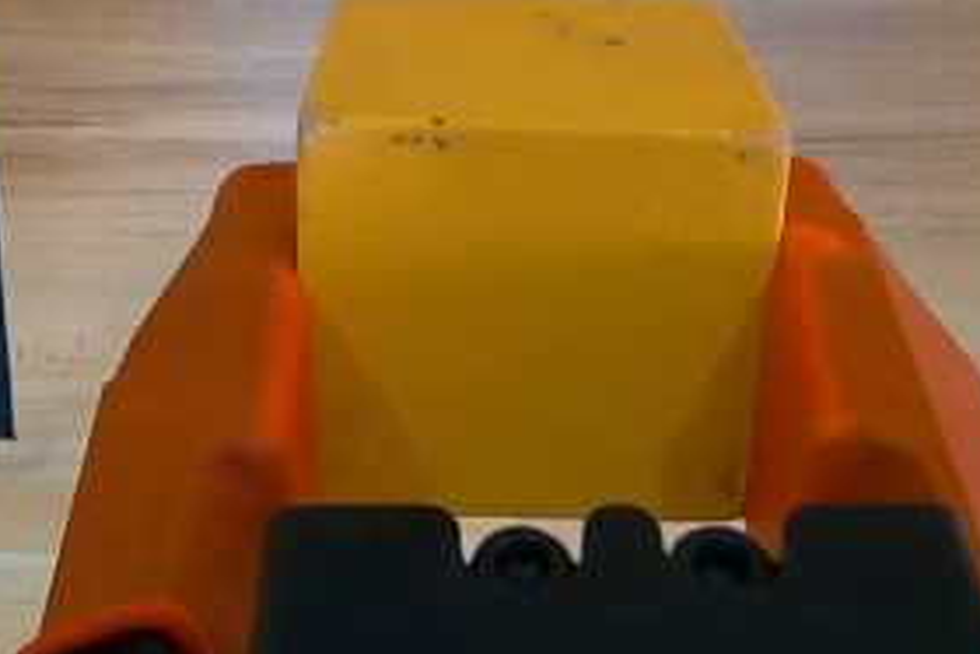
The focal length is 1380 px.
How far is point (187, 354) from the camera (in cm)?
10.9
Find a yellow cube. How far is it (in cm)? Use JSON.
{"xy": [540, 208], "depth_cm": 11.5}
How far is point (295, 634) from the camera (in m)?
0.073
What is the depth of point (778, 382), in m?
0.116
